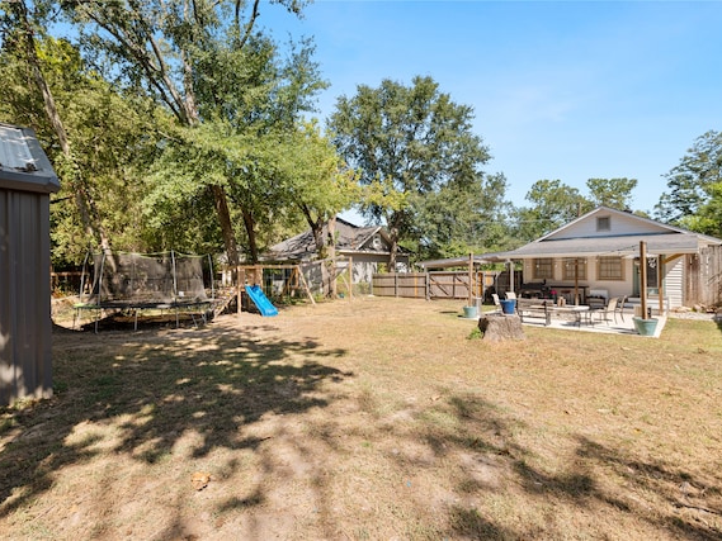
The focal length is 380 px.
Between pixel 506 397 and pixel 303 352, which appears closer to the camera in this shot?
pixel 506 397

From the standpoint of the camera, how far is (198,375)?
5772 millimetres

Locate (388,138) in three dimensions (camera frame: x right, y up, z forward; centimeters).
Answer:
(218, 1047, 2981)

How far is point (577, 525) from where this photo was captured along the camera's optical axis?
7.88 ft

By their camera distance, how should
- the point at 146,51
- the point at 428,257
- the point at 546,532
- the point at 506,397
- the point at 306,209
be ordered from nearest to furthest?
the point at 546,532 < the point at 506,397 < the point at 146,51 < the point at 306,209 < the point at 428,257

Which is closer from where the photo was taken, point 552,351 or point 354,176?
point 552,351

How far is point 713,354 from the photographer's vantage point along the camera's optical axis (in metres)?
7.09

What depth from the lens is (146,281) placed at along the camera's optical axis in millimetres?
11875

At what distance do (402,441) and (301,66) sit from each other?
49.0ft

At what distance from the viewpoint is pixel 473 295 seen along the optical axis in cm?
1885

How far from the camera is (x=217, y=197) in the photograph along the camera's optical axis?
46.7ft

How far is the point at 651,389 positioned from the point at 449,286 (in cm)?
1502

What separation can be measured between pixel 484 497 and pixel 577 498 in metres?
0.66

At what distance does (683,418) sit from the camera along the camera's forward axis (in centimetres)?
416

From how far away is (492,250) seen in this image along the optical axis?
34587mm

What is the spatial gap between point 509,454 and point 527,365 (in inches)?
134

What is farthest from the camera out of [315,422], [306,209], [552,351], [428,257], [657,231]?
[428,257]

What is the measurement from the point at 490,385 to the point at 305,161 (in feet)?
34.4

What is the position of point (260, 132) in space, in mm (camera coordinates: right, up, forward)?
(-3727, 5127, 13833)

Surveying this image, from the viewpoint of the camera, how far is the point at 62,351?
7.34m

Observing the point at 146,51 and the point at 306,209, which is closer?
the point at 146,51

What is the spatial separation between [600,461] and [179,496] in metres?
3.37

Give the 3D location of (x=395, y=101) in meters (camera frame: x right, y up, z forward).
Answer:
(2.66, 13.28, 29.57)
